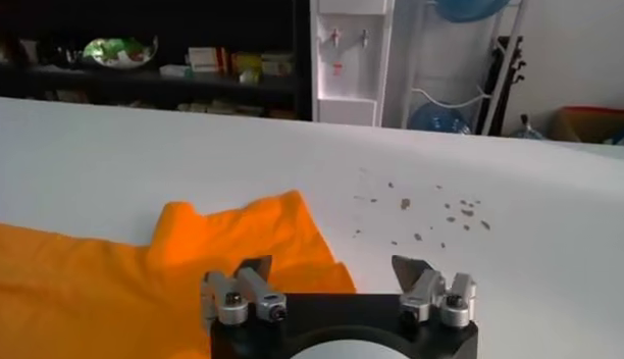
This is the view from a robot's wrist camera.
Check whether the distance from the camera to pixel <528, 328> exceeds 0.44 meters.
=> no
Camera-wise, pixel <413, 38> or pixel <358, 55>, which is closer?
=> pixel <358, 55>
Work out how much farther pixel <301, 61> lies from the camera than pixel <395, 148> does. Report lengths in metres.
=> 1.11 meters
What's the range from the camera to pixel <572, 17>? Report lengths in metres.
=> 1.37 meters
From pixel <281, 203>, how far is pixel <301, 61>? Report lengths in metres.
=> 1.31 meters
Depth to pixel <281, 203>, please. Report lengths in metres.
=> 0.32 meters
Please give distance of pixel <413, 38> from pixel <395, 148>. Report lengths in metres.
=> 1.31 meters
Taking depth into account, what's the distance between pixel <572, 17> and pixel <358, 55>? Report lengths in metres.
=> 0.92 meters
